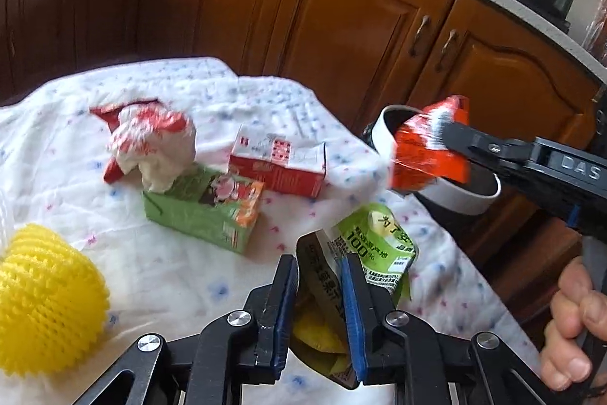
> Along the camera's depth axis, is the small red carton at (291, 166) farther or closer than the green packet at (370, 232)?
farther
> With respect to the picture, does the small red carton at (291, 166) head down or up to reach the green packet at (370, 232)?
down
